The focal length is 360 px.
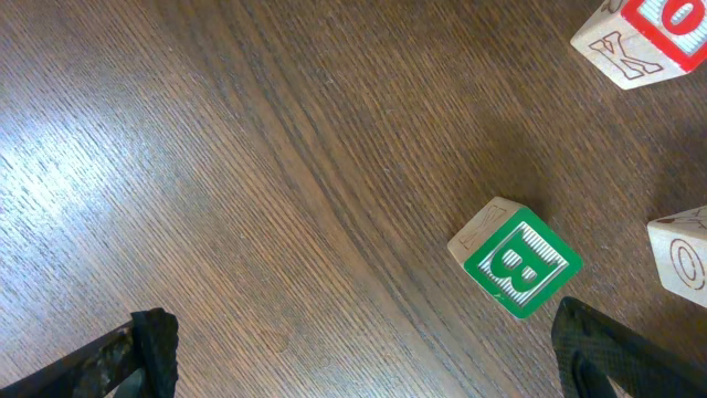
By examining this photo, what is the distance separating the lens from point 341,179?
0.16 meters

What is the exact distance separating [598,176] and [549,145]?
2.4 cm

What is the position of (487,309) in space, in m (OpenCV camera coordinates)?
(0.059, 0.048, 0.159)

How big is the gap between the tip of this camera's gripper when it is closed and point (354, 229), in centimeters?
6.7

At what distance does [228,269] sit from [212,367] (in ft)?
0.17

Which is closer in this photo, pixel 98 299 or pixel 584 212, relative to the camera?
pixel 584 212

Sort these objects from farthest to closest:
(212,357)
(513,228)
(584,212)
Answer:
(212,357) → (584,212) → (513,228)

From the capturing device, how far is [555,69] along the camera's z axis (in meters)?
0.14

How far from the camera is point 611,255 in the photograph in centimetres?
15.2

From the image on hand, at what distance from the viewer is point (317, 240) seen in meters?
0.16

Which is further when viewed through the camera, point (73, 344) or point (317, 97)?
point (73, 344)

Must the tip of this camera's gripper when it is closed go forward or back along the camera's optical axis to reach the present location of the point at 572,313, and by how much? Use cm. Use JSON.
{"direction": "back", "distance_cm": 1.7}

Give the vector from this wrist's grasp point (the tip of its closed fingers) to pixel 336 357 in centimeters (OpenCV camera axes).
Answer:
(-0.7, 4.0, 7.2)

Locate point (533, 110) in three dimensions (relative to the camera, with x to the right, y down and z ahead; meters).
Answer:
(0.074, -0.037, 0.148)

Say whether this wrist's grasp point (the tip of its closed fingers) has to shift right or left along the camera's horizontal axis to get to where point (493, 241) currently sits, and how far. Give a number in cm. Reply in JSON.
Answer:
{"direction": "right", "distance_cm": 4.9}

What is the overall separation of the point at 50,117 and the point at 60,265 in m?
0.07

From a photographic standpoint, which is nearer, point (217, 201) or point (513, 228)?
point (513, 228)

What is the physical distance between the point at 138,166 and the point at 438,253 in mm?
142

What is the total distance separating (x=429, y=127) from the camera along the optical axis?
0.498 feet

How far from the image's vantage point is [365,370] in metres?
0.17

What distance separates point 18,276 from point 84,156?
0.07 m

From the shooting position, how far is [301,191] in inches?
6.28

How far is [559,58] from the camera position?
0.14 metres

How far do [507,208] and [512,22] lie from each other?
0.251 ft

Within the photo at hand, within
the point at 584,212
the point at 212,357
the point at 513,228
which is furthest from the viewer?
the point at 212,357

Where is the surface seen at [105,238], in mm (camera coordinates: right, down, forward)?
(-119, 18, 170)

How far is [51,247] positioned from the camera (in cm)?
17.2
